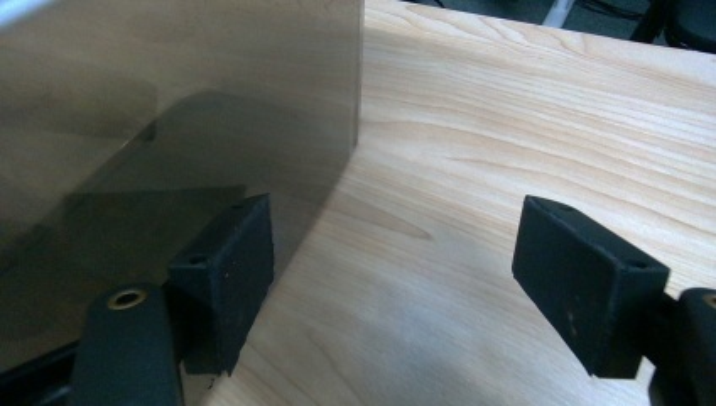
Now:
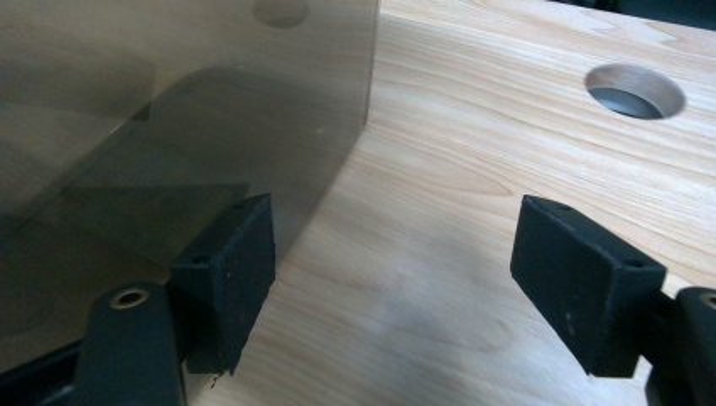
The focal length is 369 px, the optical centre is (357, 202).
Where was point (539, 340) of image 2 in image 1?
out of view
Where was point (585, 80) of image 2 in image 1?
out of view
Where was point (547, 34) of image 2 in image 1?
[682, 94]
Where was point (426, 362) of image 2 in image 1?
out of view
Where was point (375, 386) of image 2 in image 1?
out of view
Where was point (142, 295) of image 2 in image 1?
on the gripper
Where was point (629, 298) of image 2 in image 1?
on the gripper
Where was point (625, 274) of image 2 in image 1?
on the gripper
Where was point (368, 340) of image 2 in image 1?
out of view
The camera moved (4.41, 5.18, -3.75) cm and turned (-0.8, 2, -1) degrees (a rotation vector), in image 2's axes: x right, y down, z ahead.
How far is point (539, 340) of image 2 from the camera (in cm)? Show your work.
Match in image 1: out of view, so can't triangulate
Depth by eye ≈ 12.7 cm
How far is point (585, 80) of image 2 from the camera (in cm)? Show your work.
Match in image 1: out of view, so can't triangulate
Depth by eye ≈ 21.3 cm
